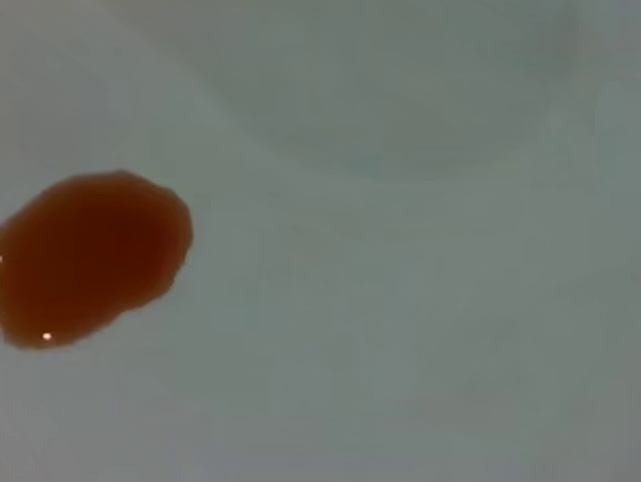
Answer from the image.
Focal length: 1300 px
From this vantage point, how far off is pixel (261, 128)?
0.257 metres, roughly.
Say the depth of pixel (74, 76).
About 0.264 metres from the camera.
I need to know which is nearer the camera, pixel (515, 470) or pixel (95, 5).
Closer: pixel (515, 470)
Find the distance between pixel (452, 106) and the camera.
Roughly 0.257 metres from the viewpoint.
